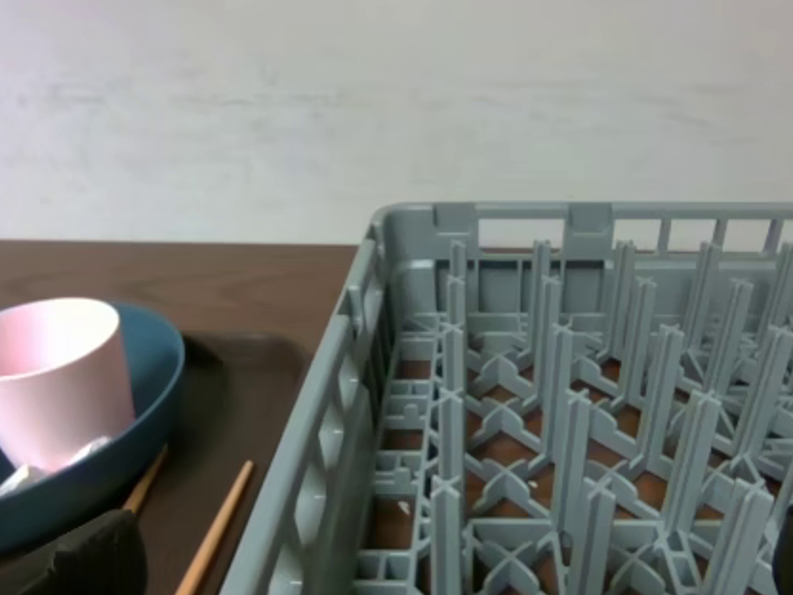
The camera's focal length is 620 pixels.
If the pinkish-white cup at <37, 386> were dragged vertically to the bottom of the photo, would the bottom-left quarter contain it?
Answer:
yes
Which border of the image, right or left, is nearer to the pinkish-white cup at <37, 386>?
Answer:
left
